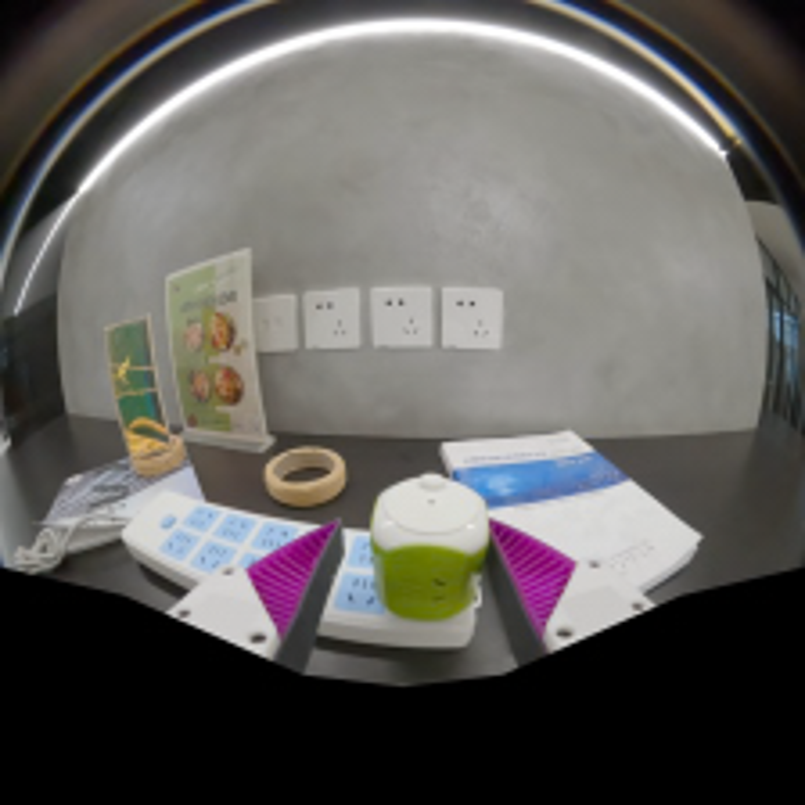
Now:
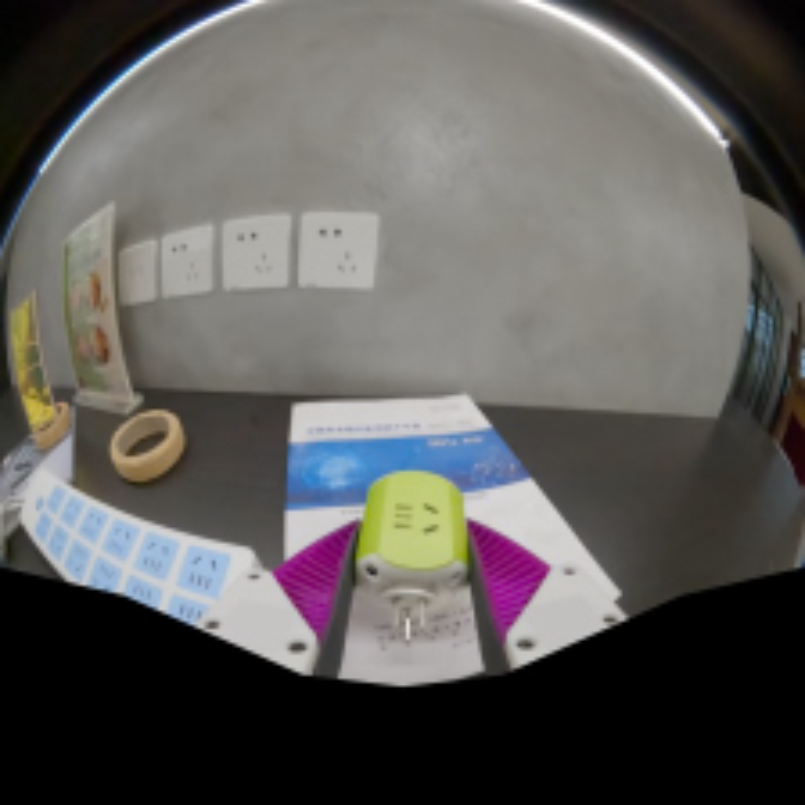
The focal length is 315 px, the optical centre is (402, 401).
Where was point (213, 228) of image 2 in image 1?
[360, 291]
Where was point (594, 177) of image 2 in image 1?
[643, 242]
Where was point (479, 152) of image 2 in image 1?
[565, 234]
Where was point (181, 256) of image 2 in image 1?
[327, 313]
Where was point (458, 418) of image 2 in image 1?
[569, 447]
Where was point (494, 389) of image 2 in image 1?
[588, 425]
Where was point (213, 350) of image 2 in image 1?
[358, 399]
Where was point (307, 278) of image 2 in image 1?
[449, 340]
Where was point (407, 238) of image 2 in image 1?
[523, 308]
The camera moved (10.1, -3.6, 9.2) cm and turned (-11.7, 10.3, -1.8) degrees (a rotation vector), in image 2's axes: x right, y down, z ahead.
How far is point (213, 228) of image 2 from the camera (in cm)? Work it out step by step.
Match in image 1: (360, 291)
Lens distortion: too large to triangulate
Depth ≈ 28.4 cm
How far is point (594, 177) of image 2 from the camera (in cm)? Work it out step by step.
Match in image 1: (643, 242)
Lens distortion: too large to triangulate
Depth ≈ 27.4 cm
